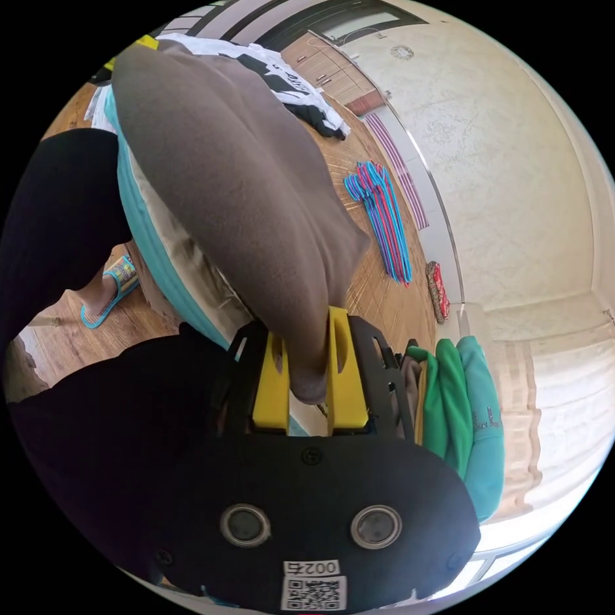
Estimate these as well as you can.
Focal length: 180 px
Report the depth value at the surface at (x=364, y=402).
6.4 cm
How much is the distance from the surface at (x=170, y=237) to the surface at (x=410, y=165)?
214.9 cm
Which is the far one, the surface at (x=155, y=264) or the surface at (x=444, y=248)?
the surface at (x=444, y=248)
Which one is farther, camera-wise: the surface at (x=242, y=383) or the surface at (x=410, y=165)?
the surface at (x=410, y=165)
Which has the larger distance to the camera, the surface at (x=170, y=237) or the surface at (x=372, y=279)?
the surface at (x=372, y=279)
